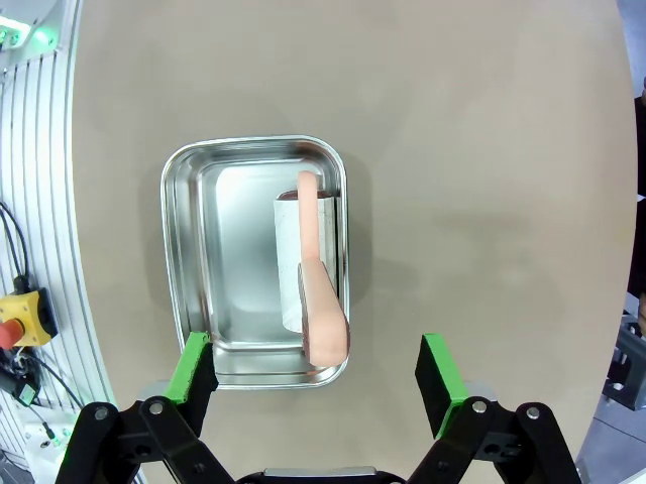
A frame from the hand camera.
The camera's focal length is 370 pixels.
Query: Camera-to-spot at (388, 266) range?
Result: about 309 mm
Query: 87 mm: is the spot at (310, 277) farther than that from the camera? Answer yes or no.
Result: yes
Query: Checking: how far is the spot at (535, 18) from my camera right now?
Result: about 268 mm
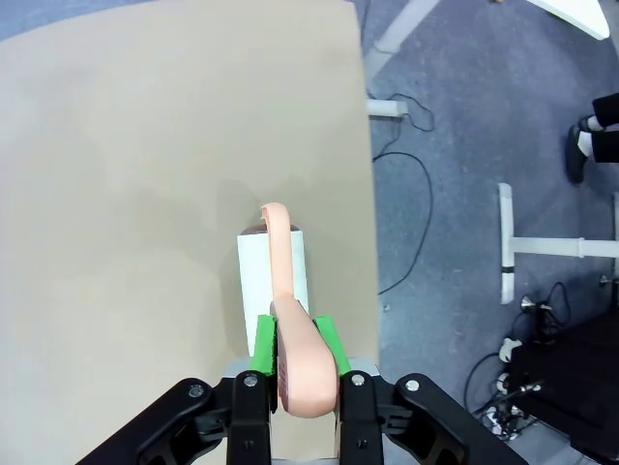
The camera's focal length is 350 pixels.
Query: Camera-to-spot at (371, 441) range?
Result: about 80 mm
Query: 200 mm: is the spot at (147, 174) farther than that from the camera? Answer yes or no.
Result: yes
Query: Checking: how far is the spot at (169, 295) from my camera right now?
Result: about 252 mm
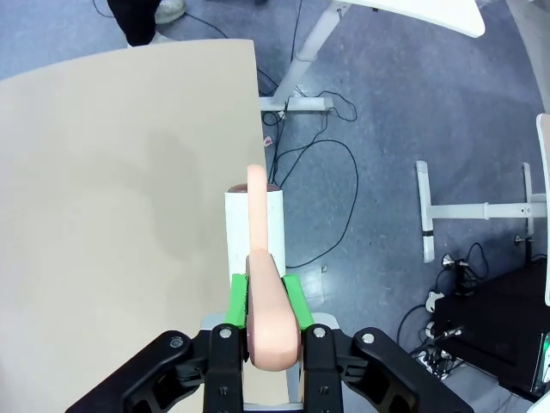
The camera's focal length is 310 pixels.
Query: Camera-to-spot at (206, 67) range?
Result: about 367 mm
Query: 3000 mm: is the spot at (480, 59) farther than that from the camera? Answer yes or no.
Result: no
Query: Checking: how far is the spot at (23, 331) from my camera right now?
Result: about 304 mm
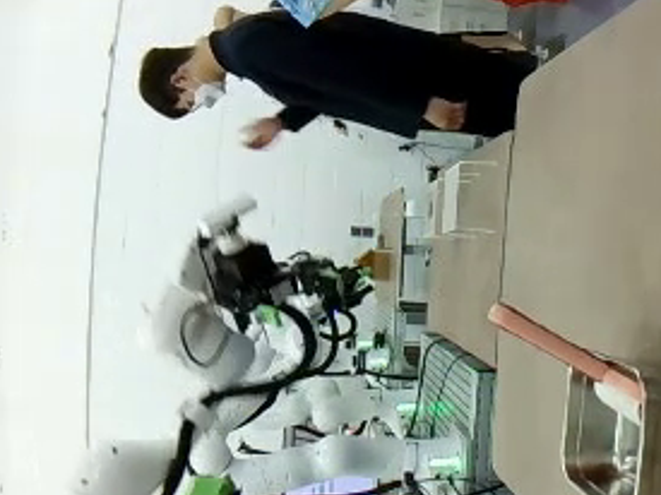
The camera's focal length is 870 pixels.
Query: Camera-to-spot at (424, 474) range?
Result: about 2237 mm
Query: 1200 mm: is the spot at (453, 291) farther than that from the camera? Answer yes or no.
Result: yes
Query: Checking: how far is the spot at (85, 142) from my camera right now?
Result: about 4192 mm
